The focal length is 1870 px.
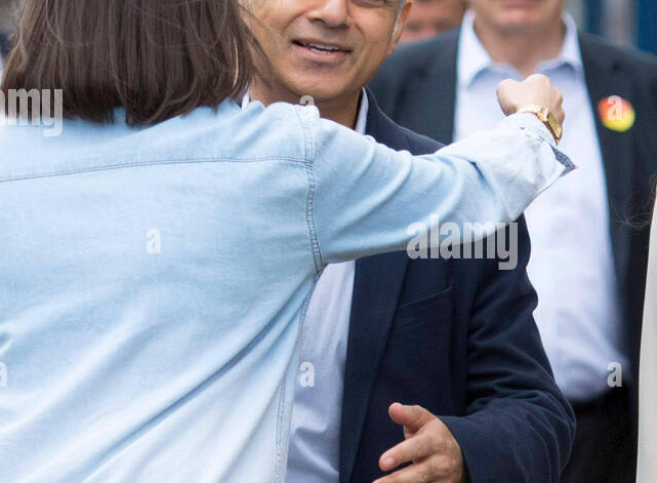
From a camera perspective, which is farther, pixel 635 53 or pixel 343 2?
pixel 635 53

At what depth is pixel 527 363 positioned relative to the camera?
3136 mm

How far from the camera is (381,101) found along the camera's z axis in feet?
16.5

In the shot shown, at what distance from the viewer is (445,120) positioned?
5.00 meters

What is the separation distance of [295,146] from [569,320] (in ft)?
7.66

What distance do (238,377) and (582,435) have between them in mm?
2348

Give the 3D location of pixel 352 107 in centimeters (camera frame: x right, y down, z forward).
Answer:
(4, -24, 331)

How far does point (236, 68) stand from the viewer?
257 cm

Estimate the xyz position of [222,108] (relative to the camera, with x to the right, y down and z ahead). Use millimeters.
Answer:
(-142, -180, 2544)

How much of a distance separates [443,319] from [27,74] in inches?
35.1

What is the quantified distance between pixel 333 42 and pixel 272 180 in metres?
0.78

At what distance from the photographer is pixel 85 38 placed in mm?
2506

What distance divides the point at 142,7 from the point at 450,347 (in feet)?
2.96

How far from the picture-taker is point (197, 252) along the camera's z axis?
243cm

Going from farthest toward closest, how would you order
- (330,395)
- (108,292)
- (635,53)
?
(635,53) > (330,395) > (108,292)

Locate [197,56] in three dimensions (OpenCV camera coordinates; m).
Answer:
(-0.17, -0.25, 2.51)

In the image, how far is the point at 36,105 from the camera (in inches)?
99.3

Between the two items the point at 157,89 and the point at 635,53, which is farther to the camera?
the point at 635,53

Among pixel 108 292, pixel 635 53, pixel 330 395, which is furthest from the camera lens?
pixel 635 53

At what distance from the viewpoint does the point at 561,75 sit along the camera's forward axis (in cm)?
519

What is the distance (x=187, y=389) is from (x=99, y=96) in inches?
15.9

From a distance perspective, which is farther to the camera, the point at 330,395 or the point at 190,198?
the point at 330,395

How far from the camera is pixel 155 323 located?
2.41 m
